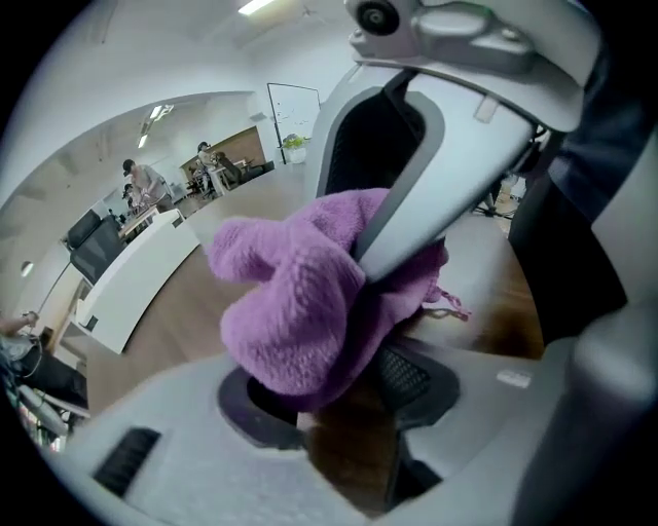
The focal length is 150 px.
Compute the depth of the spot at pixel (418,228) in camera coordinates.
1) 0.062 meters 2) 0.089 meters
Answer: 1) 0.062 meters
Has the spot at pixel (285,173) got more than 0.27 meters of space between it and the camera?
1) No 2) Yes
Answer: 2) Yes
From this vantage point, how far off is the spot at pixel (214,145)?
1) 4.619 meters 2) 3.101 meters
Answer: 2) 3.101 meters
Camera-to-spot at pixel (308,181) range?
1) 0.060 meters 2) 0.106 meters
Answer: 2) 0.106 meters
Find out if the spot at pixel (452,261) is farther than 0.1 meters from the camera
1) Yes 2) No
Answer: 1) Yes
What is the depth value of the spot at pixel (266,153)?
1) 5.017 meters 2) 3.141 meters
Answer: 2) 3.141 meters
